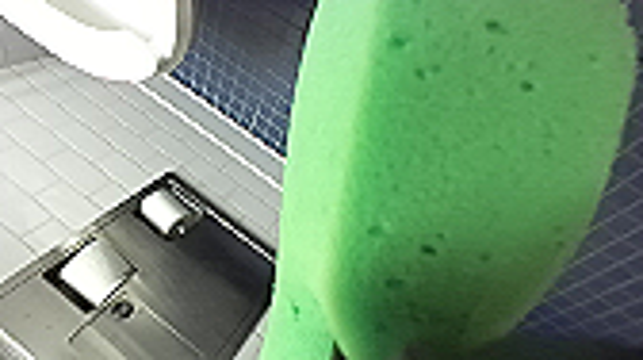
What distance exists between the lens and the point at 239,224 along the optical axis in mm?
939

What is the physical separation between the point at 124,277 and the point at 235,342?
0.293m

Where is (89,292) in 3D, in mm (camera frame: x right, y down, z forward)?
(-481, 238, 718)

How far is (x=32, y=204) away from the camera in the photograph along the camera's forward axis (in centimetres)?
82.1

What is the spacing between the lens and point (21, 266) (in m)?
0.738

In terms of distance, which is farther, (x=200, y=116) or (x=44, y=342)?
(x=200, y=116)

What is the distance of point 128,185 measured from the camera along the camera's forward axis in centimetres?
92.7

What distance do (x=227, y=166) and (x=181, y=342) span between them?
517 mm

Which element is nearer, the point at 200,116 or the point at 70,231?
the point at 70,231

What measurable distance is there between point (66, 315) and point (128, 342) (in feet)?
0.462

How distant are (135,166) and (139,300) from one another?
0.394m

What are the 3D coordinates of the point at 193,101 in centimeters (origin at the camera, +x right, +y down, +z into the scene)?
(-41.7, -28.6, 117.0)

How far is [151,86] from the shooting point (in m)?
1.152

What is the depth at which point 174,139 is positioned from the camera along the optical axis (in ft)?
3.477

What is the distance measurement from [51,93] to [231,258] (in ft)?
2.532

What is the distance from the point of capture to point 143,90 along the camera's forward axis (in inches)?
44.86

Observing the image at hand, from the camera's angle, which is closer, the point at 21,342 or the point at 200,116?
the point at 21,342

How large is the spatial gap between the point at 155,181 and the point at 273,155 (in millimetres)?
378

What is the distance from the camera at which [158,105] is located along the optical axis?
1120 mm

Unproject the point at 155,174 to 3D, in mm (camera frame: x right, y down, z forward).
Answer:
(-458, -26, 971)

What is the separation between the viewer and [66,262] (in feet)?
2.550
